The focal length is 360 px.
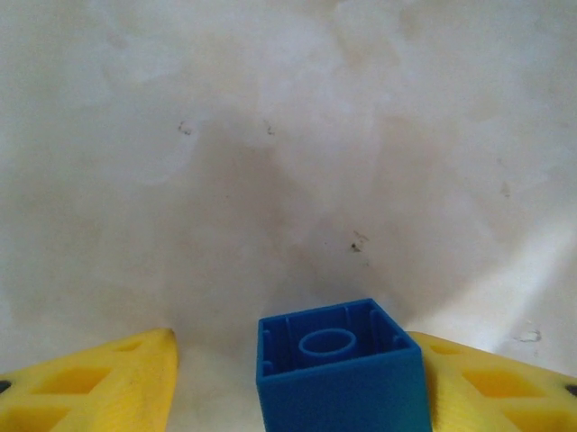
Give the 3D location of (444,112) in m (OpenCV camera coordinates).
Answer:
(0.043, -0.028, 0.094)

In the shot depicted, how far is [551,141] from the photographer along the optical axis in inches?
3.77

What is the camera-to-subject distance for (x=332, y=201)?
0.094m

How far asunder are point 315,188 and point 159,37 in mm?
55

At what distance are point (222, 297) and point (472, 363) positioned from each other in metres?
0.060

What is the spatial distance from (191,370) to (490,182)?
96 millimetres

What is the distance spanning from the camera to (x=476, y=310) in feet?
0.323

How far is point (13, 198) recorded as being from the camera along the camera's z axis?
0.295 feet

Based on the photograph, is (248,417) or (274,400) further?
(248,417)

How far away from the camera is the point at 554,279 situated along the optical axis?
9.9cm

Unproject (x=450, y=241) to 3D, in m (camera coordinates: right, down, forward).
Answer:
(0.046, 0.006, 0.097)

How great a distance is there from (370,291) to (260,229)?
0.113 ft

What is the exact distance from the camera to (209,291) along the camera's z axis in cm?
9.4

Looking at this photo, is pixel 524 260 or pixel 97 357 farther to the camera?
pixel 524 260

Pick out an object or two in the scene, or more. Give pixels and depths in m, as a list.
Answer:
- blue lego (338, 369): 0.064 m

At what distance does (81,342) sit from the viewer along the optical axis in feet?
0.306

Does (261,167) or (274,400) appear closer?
(274,400)

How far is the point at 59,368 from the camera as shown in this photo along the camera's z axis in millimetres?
70
